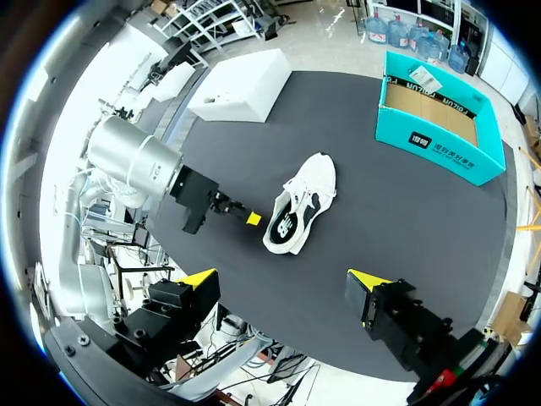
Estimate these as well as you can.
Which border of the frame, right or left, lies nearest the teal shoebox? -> right
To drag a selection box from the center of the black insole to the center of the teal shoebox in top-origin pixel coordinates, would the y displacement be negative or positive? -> negative
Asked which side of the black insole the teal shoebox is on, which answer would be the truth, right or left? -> right
